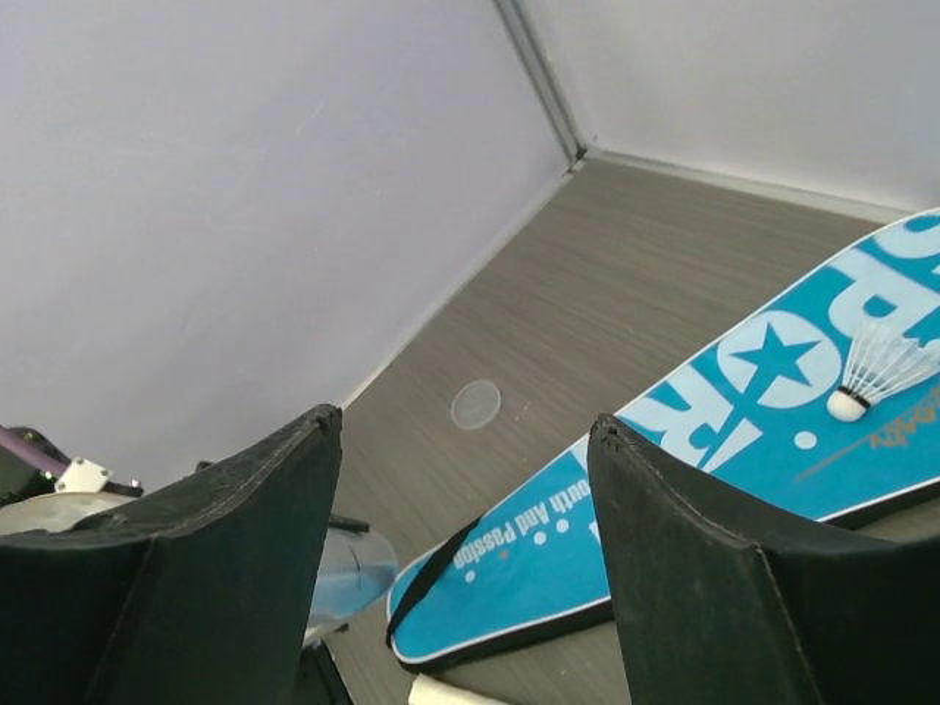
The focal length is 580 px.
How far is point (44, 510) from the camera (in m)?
0.284
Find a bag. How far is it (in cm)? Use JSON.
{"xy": [705, 456], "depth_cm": 50.8}
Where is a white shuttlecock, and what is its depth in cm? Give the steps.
Position in the image: (881, 367)
Endpoints: (863, 414), (904, 337)
Size in pixels = √((904 - 863)² + (414 - 337)²) = 87 px
Real size ≈ 6.7 cm
Distance = focal length × real size / size in pixels = 580 × 6.7 / 87 = 44.7 cm
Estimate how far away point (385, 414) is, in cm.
76.9
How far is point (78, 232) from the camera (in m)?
0.626
